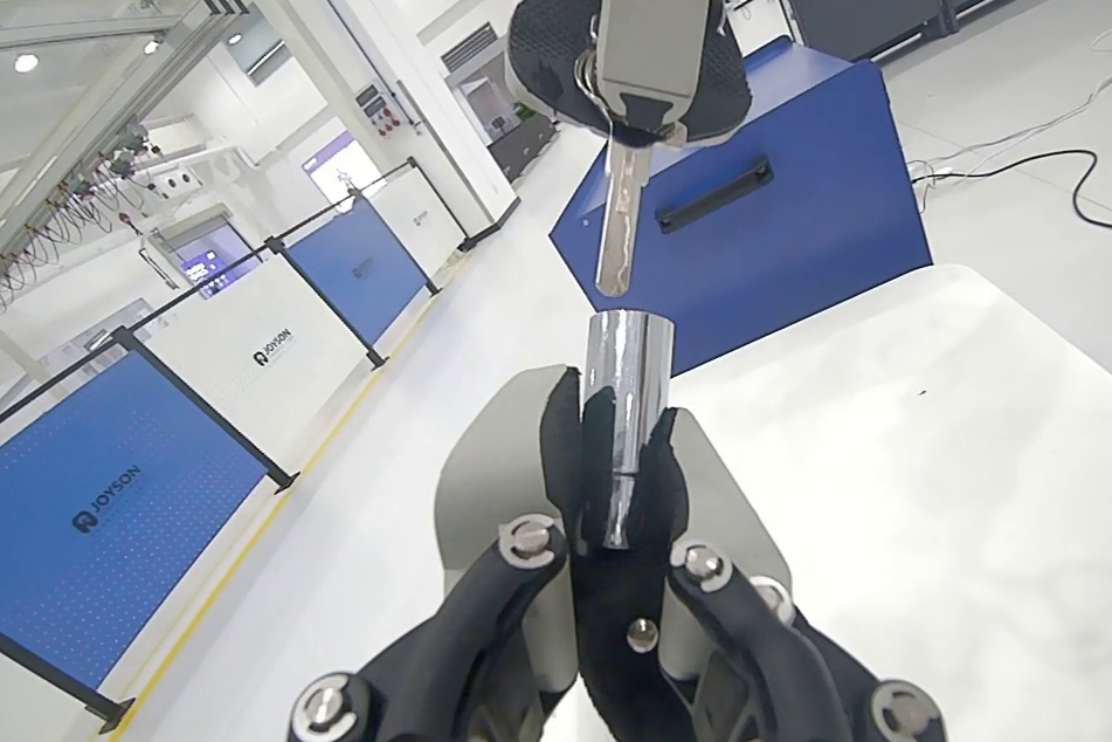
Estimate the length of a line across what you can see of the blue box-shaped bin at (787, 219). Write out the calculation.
Actual size ≈ 39.8 cm
Opposite edges: (574, 274), (896, 133)
Apparent size = √((896 − 574)² + (274 − 133)²) = 352 px
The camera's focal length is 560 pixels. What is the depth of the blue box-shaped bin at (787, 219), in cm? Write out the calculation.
Distance from the camera = focal length × actual size / apparent size = 560 × 39.8 / 352 = 63.3 cm
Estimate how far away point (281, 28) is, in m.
4.884
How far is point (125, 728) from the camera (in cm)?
206.2
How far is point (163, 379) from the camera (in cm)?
283.4
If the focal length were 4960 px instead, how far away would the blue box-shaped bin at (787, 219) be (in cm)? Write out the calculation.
Distance from the camera = focal length × actual size / apparent size = 4960 × 39.8 / 352 = 560.8 cm
